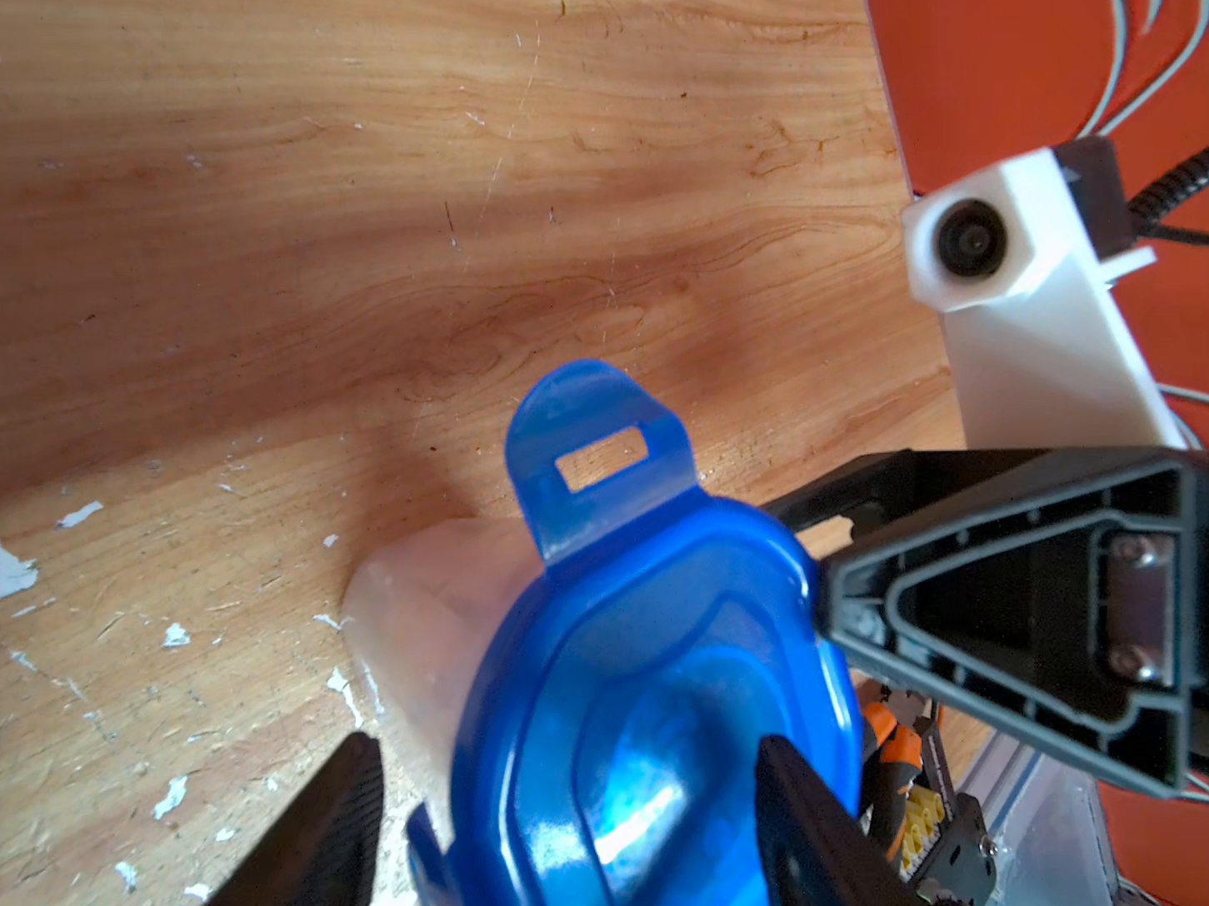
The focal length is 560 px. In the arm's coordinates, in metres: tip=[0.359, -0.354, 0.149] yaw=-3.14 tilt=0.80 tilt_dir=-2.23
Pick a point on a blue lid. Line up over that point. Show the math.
Blue lid: pixel (630, 707)
Where the gripper would land: (575, 763)
Error right in the picture ≈ 0.007 m
Error up in the picture ≈ 0.009 m
Picture right, in the arm's axes = (cos(yaw), sin(yaw)) = (cos(-3.14), sin(-3.14)) = (-1.000, -0.002)
Picture up, in the arm's axes = (-sin(yaw), cos(yaw)) = (0.002, -1.000)
Move = error right * picture right + error up * picture up = 0.007 * (-1.000, -0.002) + 0.009 * (0.002, -1.000) = (-0.007, -0.009) m
Target = tip + move = (0.359, -0.354) + (-0.007, -0.009) = (0.352, -0.363) m
Distance to move = sqrt((-0.007)^2 + (-0.009)^2) = 0.011 m
Lined up already (within 0.02 m)? 0.011 < 0.02, so yes
